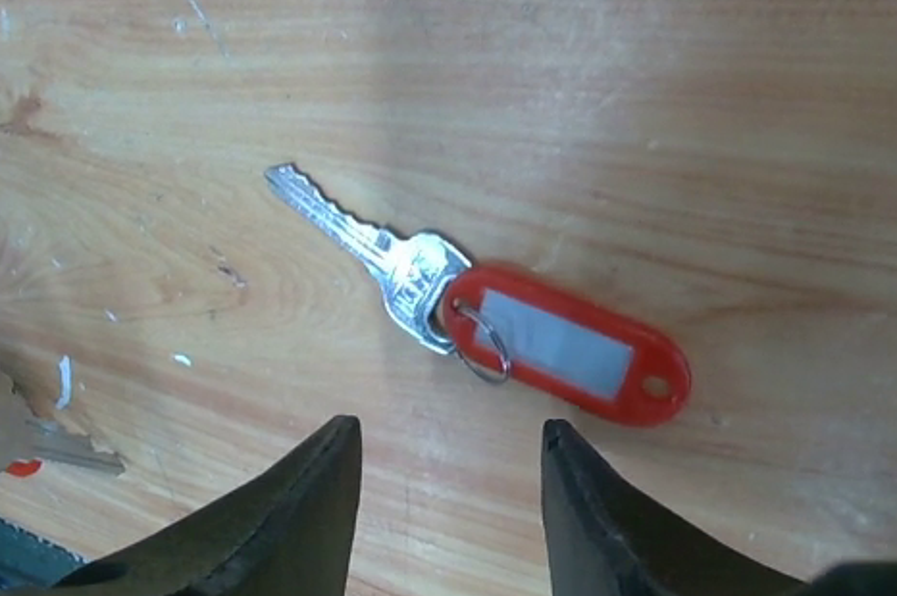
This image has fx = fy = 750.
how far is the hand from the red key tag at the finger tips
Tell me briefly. roughly 31mm
